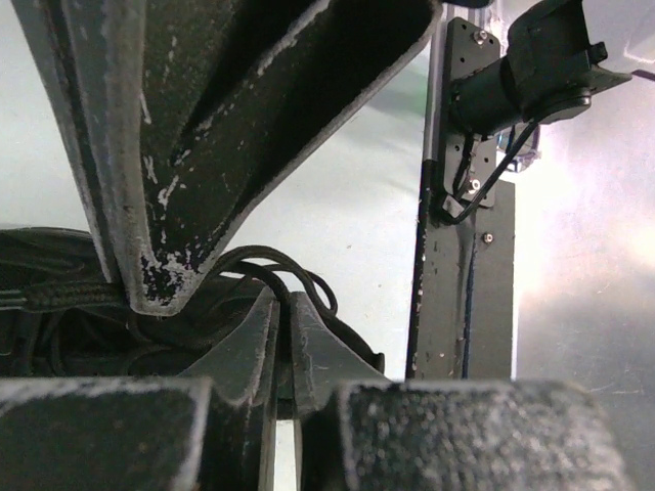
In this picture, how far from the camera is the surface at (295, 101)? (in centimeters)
about 8.4 cm
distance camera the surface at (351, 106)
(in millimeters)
about 85 mm
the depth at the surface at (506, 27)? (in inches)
about 20.6 in
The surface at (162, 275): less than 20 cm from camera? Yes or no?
yes
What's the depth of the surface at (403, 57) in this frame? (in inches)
about 3.3 in
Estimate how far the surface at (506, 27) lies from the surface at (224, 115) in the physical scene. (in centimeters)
about 55.4 cm
